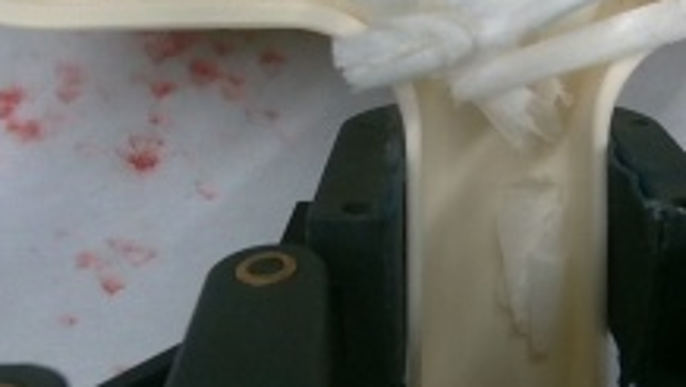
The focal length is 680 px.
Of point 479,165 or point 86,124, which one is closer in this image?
point 479,165

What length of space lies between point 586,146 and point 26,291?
3.51 inches

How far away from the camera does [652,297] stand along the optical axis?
0.07 metres

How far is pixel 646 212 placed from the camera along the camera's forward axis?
6.8 centimetres

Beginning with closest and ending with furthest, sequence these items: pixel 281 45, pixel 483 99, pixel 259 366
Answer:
pixel 259 366 < pixel 483 99 < pixel 281 45

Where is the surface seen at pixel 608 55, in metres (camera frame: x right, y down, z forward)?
(0.030, -0.016, 0.074)

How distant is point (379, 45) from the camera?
0.254 ft

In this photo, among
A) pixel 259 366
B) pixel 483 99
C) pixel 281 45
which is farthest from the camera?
pixel 281 45

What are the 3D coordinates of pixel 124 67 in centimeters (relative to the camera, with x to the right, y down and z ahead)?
(-3.2, -1.9, 10.9)

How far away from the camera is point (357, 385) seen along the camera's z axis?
0.250 feet

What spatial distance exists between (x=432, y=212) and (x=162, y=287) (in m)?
0.05

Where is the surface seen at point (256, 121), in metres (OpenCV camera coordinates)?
(-0.013, -0.011, 0.108)

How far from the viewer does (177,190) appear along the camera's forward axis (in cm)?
11.1

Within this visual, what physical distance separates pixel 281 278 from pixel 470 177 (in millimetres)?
30

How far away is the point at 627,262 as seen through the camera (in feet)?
0.24

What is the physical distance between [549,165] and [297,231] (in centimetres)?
3.3

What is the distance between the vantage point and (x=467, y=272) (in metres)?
0.09

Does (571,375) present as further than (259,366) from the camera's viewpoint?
Yes

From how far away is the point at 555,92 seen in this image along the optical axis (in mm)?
81

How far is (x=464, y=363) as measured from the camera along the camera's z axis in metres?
0.09

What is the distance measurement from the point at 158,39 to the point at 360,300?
0.06 m

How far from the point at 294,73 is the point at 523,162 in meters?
0.04

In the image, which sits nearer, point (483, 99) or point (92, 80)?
point (483, 99)
